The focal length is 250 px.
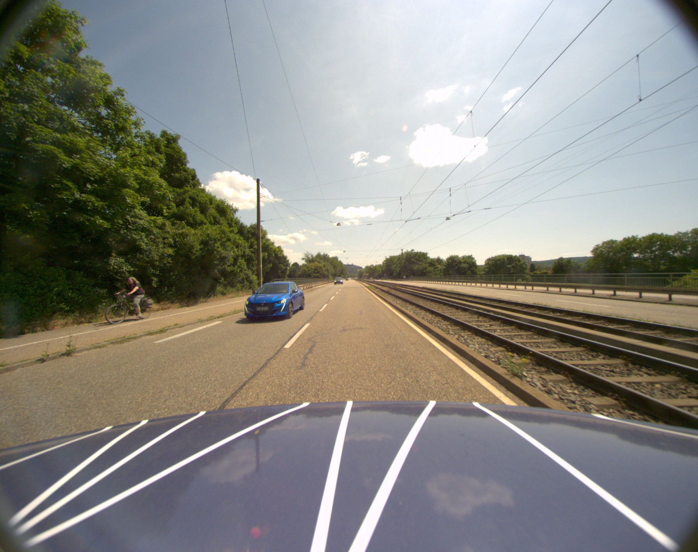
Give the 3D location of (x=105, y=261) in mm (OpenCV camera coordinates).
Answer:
(-10497, -722, 10496)

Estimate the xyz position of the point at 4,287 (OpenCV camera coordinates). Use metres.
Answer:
(-9.97, 0.24, 7.06)

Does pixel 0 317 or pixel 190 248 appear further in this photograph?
pixel 190 248

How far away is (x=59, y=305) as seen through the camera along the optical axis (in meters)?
8.32

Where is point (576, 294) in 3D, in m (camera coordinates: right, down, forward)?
(16.48, 1.17, 17.86)

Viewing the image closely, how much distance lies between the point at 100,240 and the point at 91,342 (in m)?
7.05

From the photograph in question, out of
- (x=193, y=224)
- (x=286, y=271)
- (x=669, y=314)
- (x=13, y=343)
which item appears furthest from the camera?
(x=286, y=271)

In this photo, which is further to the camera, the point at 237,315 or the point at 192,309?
the point at 192,309

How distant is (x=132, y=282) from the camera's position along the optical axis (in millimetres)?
9356

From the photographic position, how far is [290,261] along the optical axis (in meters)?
40.2

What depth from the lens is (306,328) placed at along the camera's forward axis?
807 cm

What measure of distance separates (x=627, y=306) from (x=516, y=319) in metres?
10.3

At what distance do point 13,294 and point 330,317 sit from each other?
9.58m

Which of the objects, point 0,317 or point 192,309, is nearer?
point 0,317

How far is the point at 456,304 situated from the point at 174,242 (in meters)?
15.2

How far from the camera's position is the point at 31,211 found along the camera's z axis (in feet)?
22.5

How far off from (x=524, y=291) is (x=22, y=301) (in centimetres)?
2993

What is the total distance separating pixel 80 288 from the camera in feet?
29.5

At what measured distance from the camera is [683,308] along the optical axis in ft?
38.3

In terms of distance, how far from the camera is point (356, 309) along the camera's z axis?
12481mm

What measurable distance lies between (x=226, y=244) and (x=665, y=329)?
794 inches

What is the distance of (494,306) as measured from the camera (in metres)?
12.2

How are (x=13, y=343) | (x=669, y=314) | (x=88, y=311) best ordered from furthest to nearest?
(x=669, y=314) > (x=88, y=311) > (x=13, y=343)
